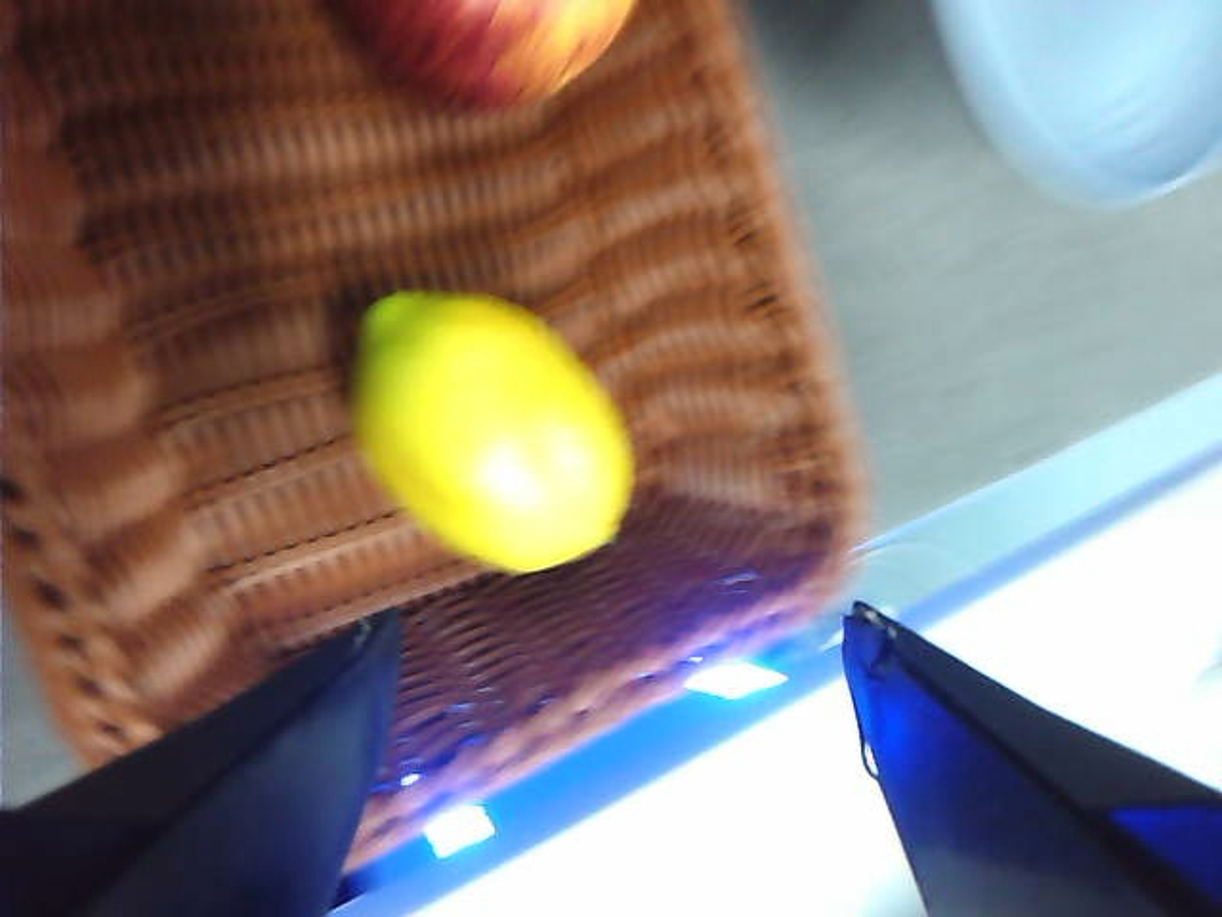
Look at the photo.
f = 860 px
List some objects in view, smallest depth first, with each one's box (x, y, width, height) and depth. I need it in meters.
- yellow lemon: [355, 292, 279, 279]; 0.205 m
- brown wicker basket: [0, 0, 857, 864]; 0.220 m

